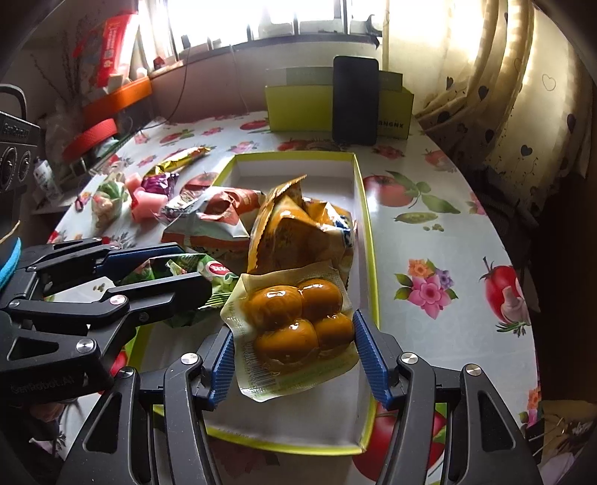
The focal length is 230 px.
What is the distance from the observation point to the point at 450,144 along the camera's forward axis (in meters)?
0.516

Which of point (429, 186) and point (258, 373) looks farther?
point (429, 186)

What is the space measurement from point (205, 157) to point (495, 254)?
0.449 meters

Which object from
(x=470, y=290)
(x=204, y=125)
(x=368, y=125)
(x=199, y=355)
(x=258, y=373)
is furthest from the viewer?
(x=204, y=125)

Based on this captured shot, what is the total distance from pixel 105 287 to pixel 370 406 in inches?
10.86

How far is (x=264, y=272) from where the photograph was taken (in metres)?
0.119

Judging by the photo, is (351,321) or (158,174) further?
(158,174)

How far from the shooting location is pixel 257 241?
0.387ft

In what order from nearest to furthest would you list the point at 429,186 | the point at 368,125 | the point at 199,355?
the point at 199,355, the point at 429,186, the point at 368,125

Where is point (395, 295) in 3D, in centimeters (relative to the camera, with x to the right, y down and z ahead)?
(7.7, 3.3, 16.8)

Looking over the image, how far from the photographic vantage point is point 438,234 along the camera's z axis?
206 millimetres

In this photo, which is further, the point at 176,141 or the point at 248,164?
the point at 176,141

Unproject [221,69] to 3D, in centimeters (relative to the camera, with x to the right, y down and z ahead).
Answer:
(-24.1, -57.7, 51.7)

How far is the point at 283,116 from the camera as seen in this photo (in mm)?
383

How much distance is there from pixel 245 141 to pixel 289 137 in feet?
0.275

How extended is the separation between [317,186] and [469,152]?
60.2 cm

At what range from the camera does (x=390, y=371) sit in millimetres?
69

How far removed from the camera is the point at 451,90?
387mm

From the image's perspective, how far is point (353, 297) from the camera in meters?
0.168

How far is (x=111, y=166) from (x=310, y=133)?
1.623 ft

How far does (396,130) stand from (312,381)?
1.411 ft

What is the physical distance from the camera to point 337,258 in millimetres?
133

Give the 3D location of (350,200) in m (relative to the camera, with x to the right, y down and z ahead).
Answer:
(0.057, -0.058, 0.241)
